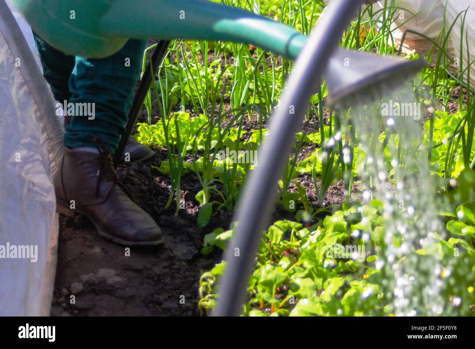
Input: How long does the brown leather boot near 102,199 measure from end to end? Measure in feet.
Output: 0.9
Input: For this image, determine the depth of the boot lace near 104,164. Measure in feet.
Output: 5.1
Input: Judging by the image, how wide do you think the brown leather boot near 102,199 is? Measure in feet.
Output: 0.3
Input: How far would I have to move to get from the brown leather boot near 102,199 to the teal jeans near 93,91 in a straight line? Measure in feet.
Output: 0.7
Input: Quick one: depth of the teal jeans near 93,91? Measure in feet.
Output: 4.9
